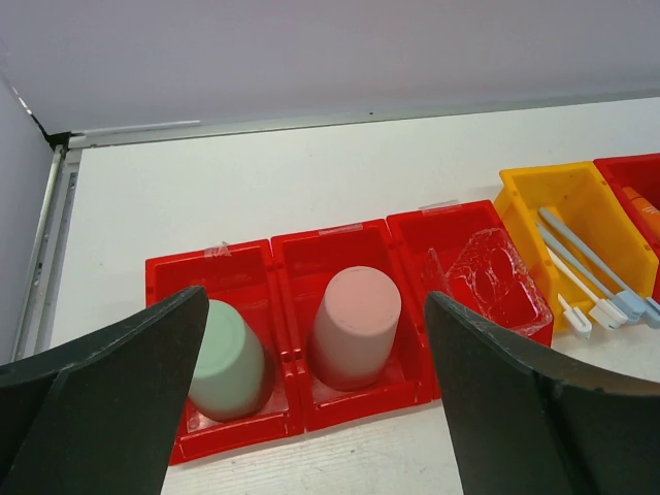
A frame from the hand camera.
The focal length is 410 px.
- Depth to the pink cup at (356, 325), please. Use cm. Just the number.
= 30.7
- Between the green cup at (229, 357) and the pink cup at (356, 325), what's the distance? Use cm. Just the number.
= 9.6
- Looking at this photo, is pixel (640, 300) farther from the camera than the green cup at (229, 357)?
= Yep.
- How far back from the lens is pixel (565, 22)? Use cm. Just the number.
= 56.1
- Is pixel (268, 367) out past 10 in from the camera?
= Yep.
